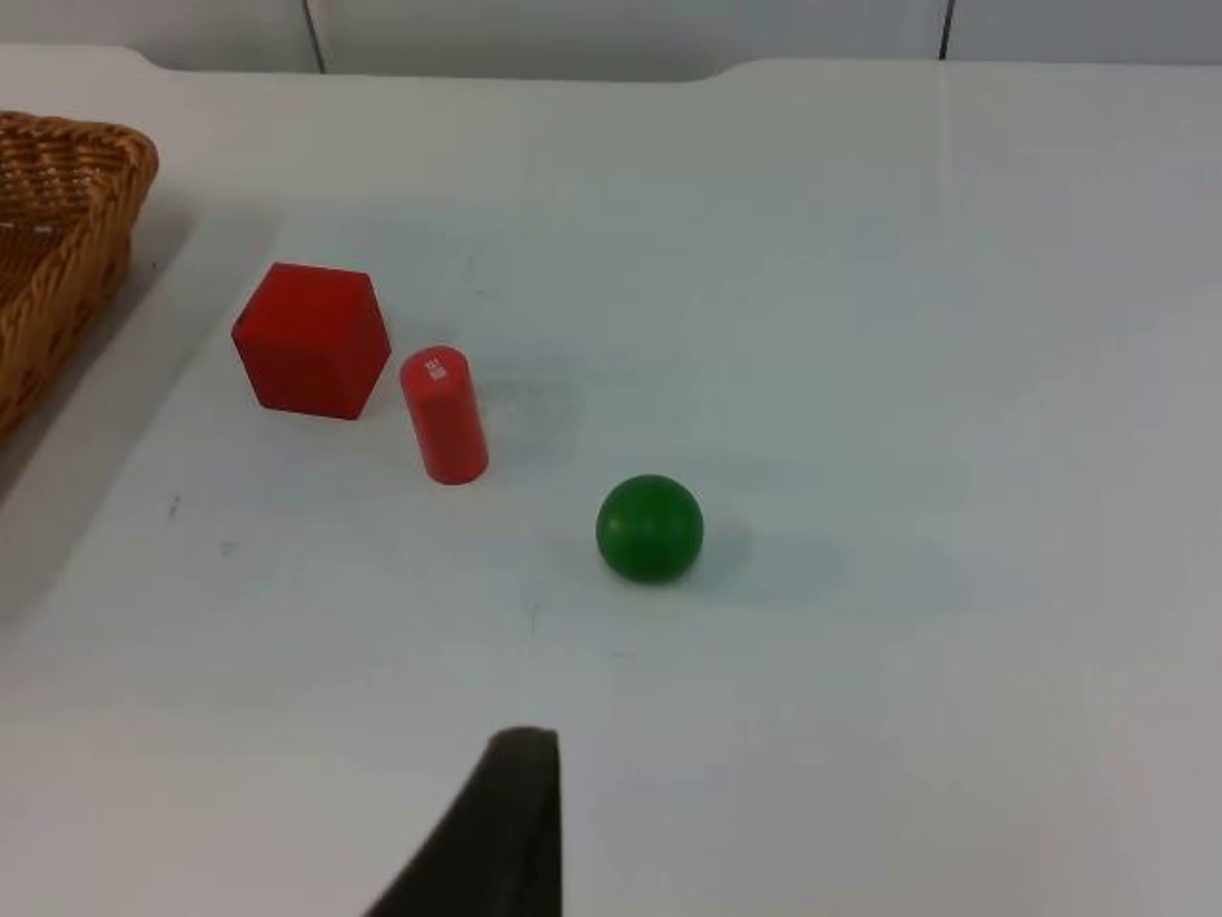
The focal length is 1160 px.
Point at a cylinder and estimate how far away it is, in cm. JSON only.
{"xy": [443, 413], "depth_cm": 48.1}
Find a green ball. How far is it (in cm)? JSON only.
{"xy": [650, 530], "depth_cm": 45.3}
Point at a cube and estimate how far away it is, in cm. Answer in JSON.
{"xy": [310, 342], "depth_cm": 50.8}
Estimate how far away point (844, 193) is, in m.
0.65
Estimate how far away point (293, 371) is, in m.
0.53
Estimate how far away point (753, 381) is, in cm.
55.3
